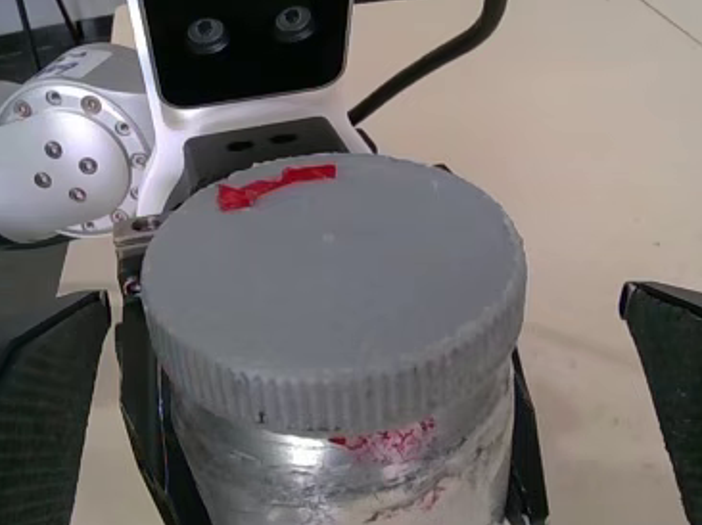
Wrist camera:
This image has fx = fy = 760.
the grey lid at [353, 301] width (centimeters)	4
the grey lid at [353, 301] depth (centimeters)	8
